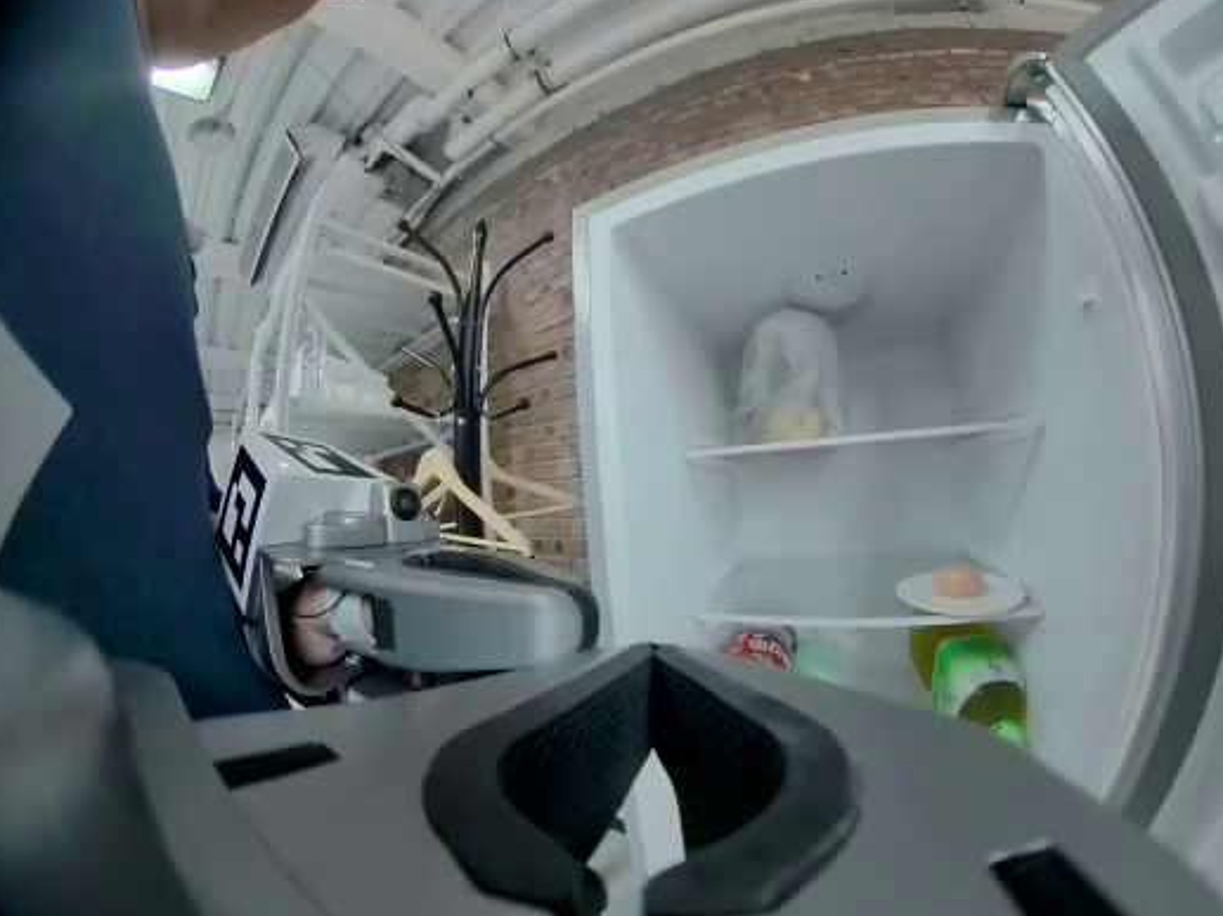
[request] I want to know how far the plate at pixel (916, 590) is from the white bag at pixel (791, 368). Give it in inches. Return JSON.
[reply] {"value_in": 13.0}
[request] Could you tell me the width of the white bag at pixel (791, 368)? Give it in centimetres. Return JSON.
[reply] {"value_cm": 13.6}
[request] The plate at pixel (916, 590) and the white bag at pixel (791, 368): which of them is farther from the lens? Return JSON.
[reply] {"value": "white bag"}
